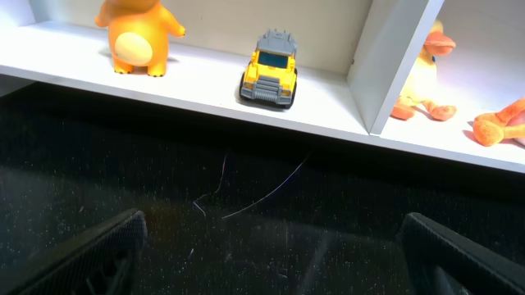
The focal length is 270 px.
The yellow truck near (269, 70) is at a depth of 29 centimetres.
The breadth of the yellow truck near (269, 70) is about 5 centimetres.
